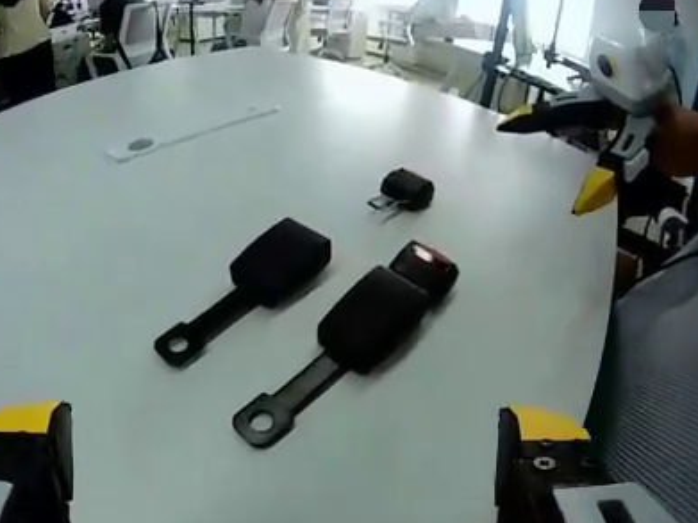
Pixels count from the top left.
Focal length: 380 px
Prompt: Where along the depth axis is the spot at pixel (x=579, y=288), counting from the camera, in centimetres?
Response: 34.8

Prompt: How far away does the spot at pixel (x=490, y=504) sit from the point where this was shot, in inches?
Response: 7.3

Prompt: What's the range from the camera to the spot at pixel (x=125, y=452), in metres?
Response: 0.168

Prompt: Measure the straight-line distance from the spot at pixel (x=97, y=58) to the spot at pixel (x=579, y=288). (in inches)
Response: 104.6

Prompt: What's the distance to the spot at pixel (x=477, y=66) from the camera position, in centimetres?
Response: 193.4

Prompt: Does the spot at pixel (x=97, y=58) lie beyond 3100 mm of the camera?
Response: nope

